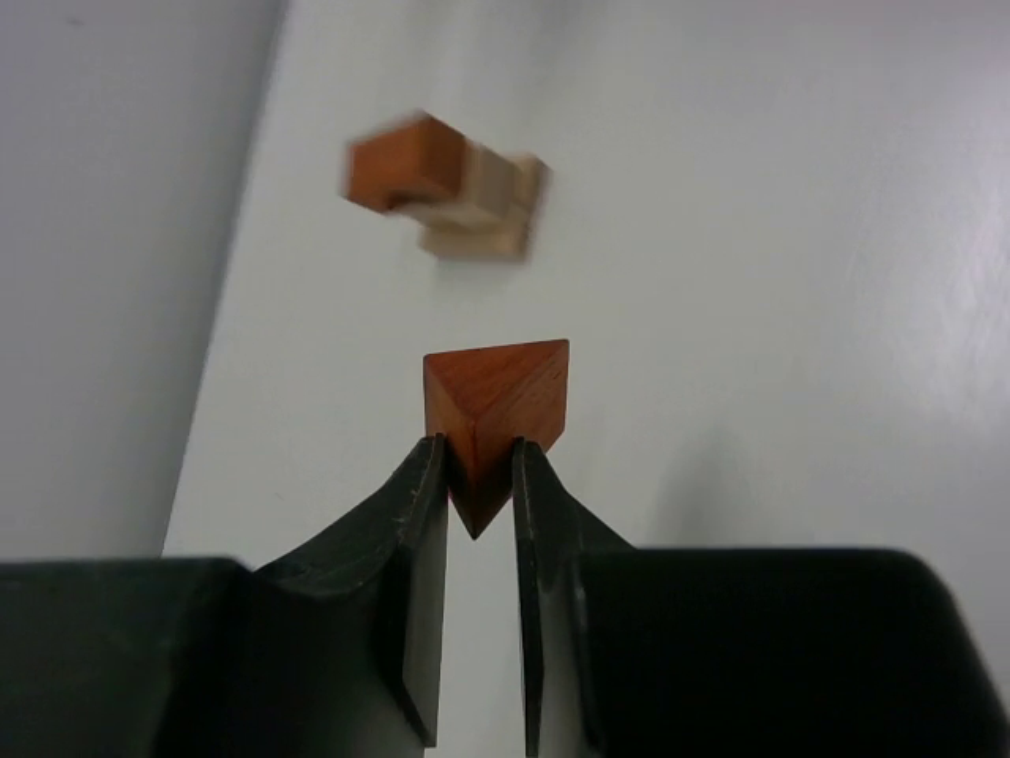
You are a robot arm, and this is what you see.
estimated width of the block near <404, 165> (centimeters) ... 4
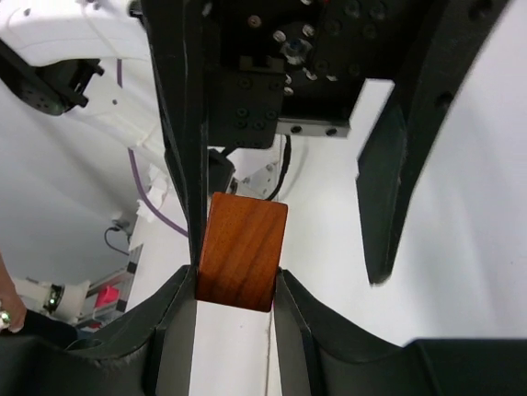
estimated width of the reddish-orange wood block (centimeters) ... 3
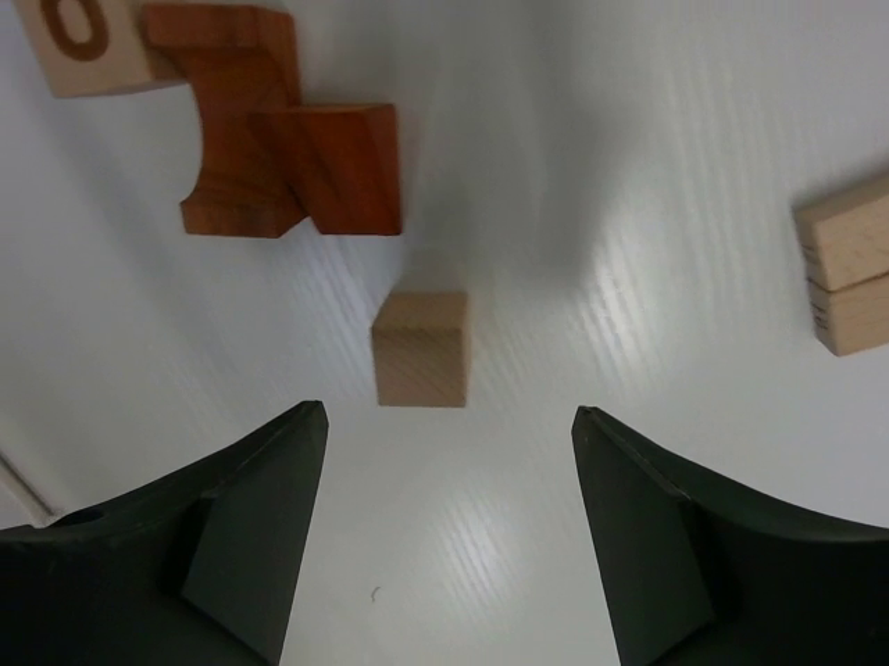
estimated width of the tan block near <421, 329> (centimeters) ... 3
